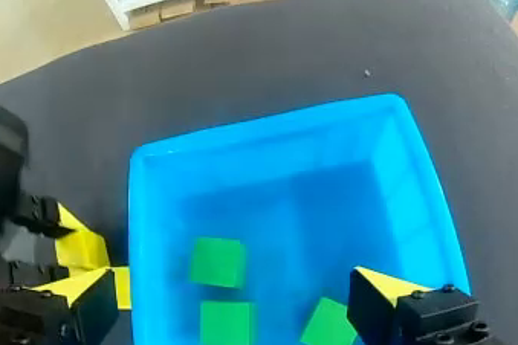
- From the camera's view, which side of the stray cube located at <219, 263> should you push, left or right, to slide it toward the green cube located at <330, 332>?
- left
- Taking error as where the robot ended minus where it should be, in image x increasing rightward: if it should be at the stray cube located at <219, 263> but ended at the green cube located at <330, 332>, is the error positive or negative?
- positive
